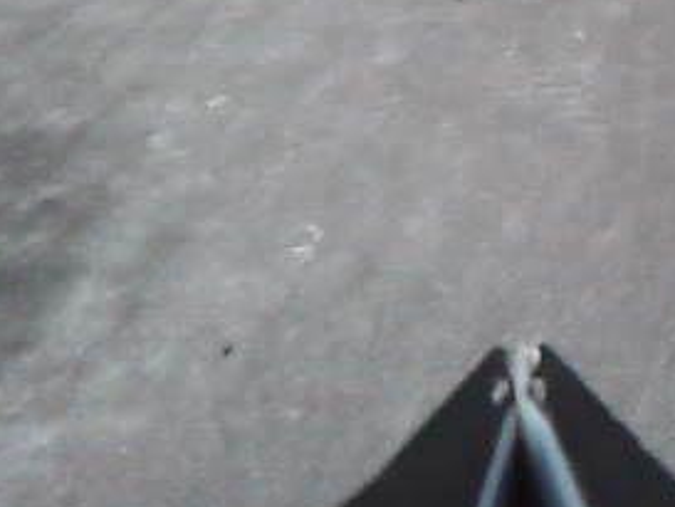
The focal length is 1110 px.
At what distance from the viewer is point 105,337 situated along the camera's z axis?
371 millimetres

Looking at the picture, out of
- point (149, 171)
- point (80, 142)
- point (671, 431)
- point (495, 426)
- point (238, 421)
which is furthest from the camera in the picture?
point (80, 142)

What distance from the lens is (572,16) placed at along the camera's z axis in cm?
46.8

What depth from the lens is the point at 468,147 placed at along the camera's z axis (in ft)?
1.326

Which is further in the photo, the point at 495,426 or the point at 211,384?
the point at 211,384

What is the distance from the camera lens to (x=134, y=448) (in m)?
0.327

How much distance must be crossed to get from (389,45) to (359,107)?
2.02 inches

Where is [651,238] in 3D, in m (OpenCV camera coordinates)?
(0.096, -0.004, 0.334)

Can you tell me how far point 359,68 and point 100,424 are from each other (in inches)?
7.95

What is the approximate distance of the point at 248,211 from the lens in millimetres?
409

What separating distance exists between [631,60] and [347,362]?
18.1 centimetres

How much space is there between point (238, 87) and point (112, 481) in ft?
0.709

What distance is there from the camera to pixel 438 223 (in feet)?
1.216

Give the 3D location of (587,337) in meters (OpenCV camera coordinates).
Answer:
(0.070, 0.024, 0.309)

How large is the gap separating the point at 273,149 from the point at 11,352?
120 millimetres

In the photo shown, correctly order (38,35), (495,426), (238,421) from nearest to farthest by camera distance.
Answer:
(495,426)
(238,421)
(38,35)

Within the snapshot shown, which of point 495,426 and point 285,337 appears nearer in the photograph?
point 495,426

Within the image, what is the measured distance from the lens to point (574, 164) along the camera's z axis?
0.377m

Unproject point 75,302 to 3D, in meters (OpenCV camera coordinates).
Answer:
(-0.085, 0.016, 0.391)

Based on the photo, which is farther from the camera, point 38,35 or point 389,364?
point 38,35

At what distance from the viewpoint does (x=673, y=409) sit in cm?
28.0

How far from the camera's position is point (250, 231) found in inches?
15.66

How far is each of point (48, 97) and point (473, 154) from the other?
8.75 inches
